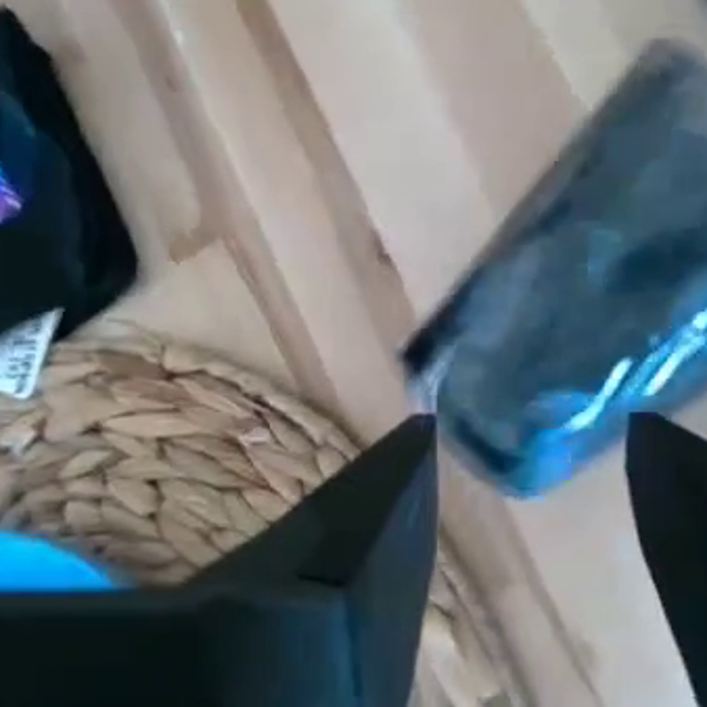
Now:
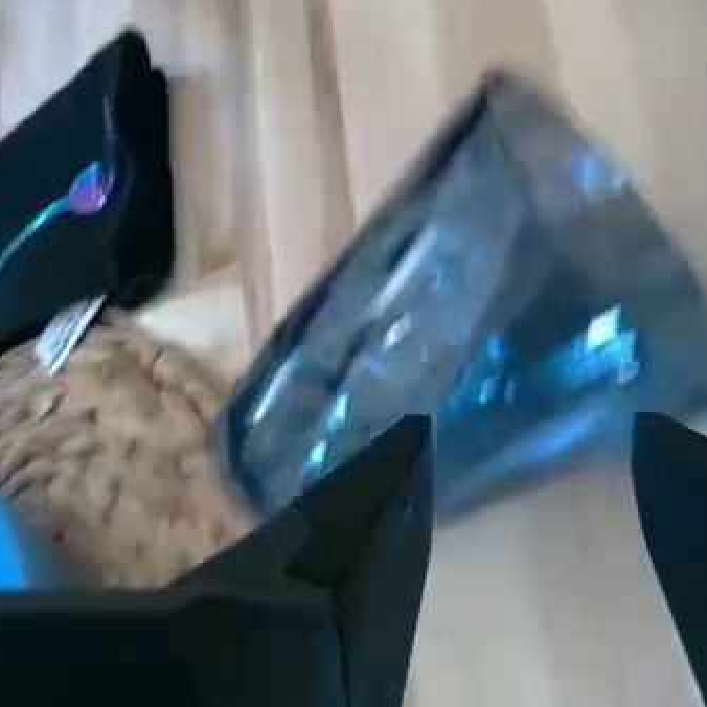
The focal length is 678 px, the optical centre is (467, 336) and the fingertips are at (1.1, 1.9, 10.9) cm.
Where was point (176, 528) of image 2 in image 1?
[248, 502]
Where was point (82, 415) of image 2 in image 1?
[82, 431]
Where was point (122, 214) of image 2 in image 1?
[78, 213]
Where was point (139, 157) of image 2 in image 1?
[67, 151]
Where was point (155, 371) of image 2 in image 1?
[167, 363]
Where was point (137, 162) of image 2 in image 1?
[68, 156]
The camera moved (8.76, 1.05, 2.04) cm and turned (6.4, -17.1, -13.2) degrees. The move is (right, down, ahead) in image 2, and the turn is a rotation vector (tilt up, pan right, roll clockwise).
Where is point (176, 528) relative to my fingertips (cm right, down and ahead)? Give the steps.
Match in image 1: (248, 502)
Lens distortion: small
With the camera's turn undone = (248, 502) rotated by (-6.4, 17.1, 13.2) degrees = (414, 542)
Shift in x = 414 − 176 = 238 px
Pixels from centre = 414 − 467 = -53 px
Depth = (focal length × move right − pixels from centre × move ahead) ÷ shift = (678 × 8.76 − (-53) × 2.04) ÷ 238 = (5939.28 − (-108.12)) ÷ 238 = 6047.4 ÷ 238 = 25.4 cm
Right of the camera = (x − centre x) × depth ÷ focal length = (176 − 467) × 25.4 ÷ 678 = -10.9 cm
Down from the camera = (y − centre y) × depth ÷ focal length = (528 − 336) × 25.4 ÷ 678 = 7.2 cm
Offset = (right, down, depth) − fingertips = (-10.9, 7.2, 25.4) − (1.1, 1.9, 10.9) = (-12.0, 5.3, 14.5) cm
If I closed now, would that point be between the fingertips? no
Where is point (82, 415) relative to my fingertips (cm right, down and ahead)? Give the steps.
Match in image 1: (82, 431)
Lens distortion: small
With the camera's turn undone = (82, 431) rotated by (-6.4, 17.1, 13.2) degrees = (294, 434)
Shift in x = 294 − 82 = 212 px
Pixels from centre = 294 − 467 = -173 px
Depth = (focal length × move right − pixels from centre × move ahead) ÷ shift = (678 × 8.76 − (-173) × 2.04) ÷ 212 = (5939.28 − (-352.92)) ÷ 212 = 6292.2 ÷ 212 = 29.7 cm
Right of the camera = (x − centre x) × depth ÷ focal length = (82 − 467) × 29.7 ÷ 678 = -16.9 cm
Down from the camera = (y − centre y) × depth ÷ focal length = (415 − 336) × 29.7 ÷ 678 = 3.5 cm
Offset = (right, down, depth) − fingertips = (-16.9, 3.5, 29.7) − (1.1, 1.9, 10.9) = (-18.0, 1.6, 18.8) cm
If I closed now, would that point be between the fingertips? no
